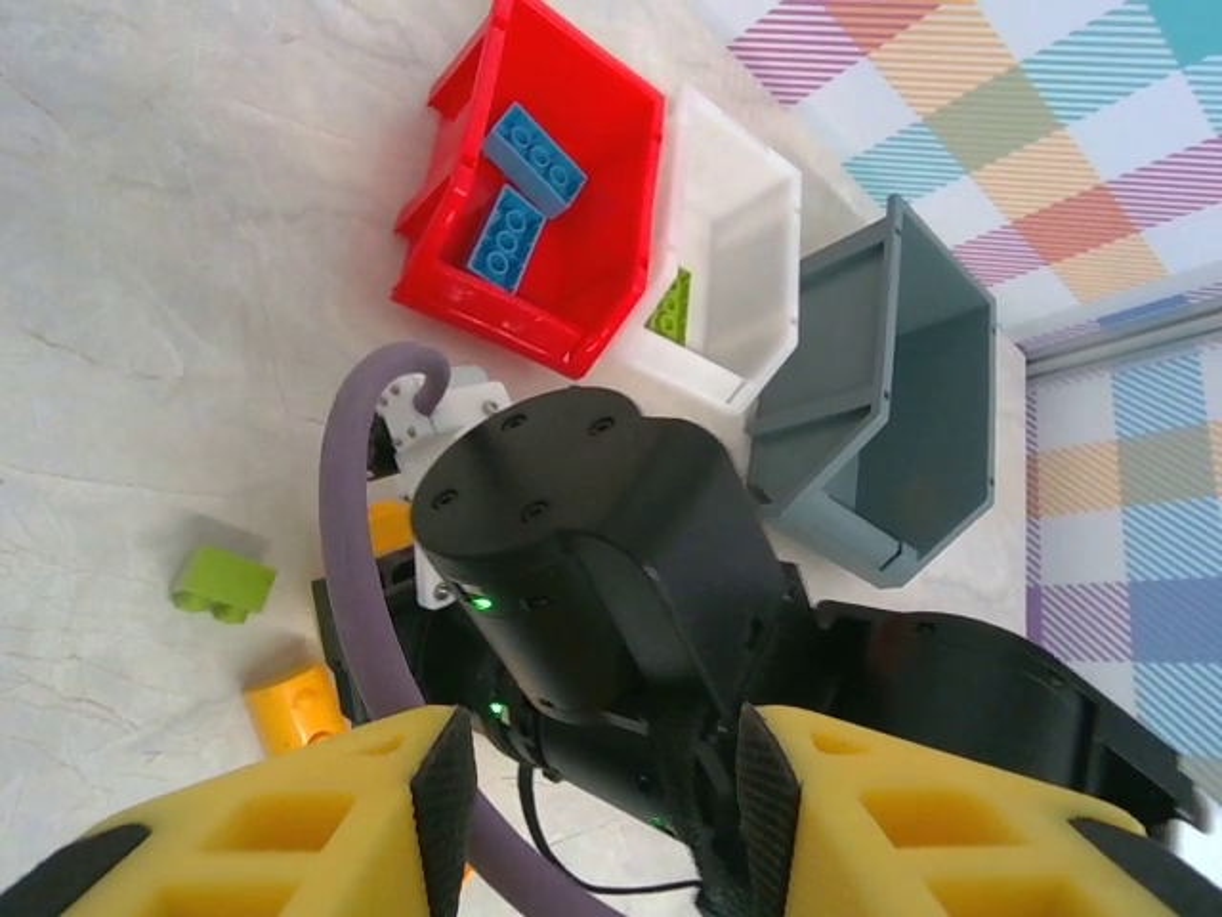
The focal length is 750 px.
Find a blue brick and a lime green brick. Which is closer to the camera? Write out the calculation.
Blue brick: pixel (531, 161), depth: about 45.2 cm
Lime green brick: pixel (222, 583), depth: about 29.9 cm
Comparison: 29.9 < 45.2
Closer: lime green brick
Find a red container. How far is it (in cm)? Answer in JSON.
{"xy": [583, 285], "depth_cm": 45.4}
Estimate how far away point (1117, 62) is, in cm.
60.7
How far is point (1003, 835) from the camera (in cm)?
6.1
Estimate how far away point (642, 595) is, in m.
0.140
